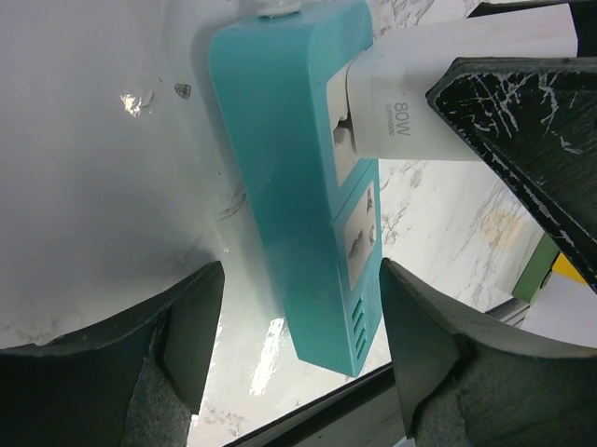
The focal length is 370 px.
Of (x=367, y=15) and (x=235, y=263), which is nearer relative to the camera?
(x=367, y=15)

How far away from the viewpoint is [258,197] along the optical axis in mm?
123

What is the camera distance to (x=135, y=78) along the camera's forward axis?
4.11 inches

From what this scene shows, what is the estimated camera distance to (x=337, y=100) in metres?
0.104

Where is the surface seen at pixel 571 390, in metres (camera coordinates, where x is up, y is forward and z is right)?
(-0.022, 0.047, 0.035)

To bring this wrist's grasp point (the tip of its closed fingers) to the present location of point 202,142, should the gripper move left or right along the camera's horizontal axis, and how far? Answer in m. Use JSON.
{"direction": "left", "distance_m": 0.033}

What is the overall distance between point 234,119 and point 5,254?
0.074 meters

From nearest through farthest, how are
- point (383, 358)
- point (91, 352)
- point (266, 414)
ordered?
point (91, 352) < point (266, 414) < point (383, 358)

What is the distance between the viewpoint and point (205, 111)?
123 millimetres

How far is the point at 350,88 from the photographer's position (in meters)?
0.106

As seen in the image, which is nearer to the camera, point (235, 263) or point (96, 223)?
point (96, 223)

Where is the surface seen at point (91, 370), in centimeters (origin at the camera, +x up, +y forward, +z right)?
(-2.3, 5.8, -3.4)

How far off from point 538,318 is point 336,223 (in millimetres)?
836

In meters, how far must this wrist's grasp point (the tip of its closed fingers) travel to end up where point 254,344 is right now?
0.063

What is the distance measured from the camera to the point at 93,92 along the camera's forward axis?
0.324ft

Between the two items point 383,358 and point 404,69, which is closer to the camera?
point 404,69

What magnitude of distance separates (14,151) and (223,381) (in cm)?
13.8

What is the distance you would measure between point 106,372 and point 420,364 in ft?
0.249

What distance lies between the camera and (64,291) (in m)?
0.114

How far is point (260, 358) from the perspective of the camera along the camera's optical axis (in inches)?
7.78

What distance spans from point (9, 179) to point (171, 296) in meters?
0.051

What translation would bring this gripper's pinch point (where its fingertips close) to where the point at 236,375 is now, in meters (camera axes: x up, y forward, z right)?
(-0.060, 0.040, -0.033)

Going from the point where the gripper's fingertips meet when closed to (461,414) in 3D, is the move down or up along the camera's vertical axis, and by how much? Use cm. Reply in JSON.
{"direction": "down", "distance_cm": 2.0}

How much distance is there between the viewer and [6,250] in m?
0.099

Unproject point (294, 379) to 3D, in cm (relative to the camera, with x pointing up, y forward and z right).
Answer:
(-9.8, 23.1, -0.6)

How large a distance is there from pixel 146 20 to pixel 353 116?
64 mm

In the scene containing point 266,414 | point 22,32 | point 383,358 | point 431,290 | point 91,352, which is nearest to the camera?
point 91,352
